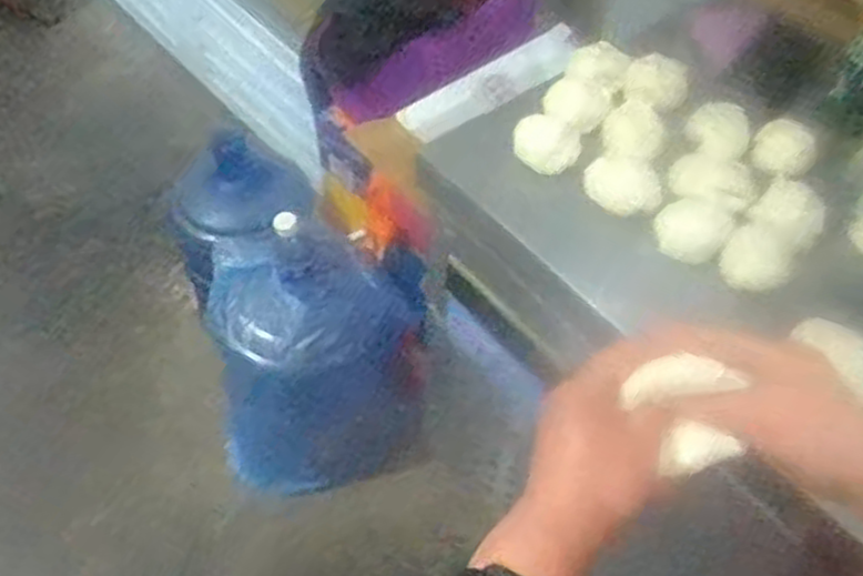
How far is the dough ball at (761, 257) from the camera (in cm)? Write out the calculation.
Endpoints: (717, 258), (795, 258)
Physical span ≈ 7.6 cm
Span in pixels = 795 - 717 = 78 px
Focal length ≈ 860 px
Depth = focal length * physical span / span in pixels = 860 * 7.6 / 78 = 83.8 cm
